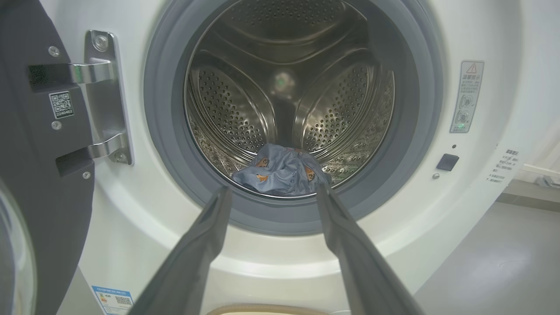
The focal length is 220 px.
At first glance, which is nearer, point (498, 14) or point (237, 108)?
point (498, 14)

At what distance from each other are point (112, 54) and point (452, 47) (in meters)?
0.320

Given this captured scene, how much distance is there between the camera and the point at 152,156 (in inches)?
9.61

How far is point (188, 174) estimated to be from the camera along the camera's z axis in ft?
0.858

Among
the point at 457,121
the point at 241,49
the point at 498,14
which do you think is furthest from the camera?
the point at 241,49

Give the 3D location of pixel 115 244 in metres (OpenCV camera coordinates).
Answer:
(-0.231, 0.130, 0.290)

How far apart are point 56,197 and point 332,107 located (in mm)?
532

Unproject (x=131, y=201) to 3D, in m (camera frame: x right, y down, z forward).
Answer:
(-0.190, 0.063, 0.268)

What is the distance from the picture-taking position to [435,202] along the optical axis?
0.945ft

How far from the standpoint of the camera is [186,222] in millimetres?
294

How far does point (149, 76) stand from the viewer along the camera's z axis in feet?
0.655

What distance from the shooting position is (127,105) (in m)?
0.213

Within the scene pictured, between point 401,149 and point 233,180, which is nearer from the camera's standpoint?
point 401,149

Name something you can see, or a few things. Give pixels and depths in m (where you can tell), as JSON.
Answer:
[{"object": "open door", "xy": [39, 209]}, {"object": "drum", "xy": [245, 113], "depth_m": 0.551}]

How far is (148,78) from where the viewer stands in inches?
7.88

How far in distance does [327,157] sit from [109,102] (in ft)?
1.670

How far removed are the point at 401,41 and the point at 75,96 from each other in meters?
0.293

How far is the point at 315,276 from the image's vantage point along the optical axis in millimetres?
337
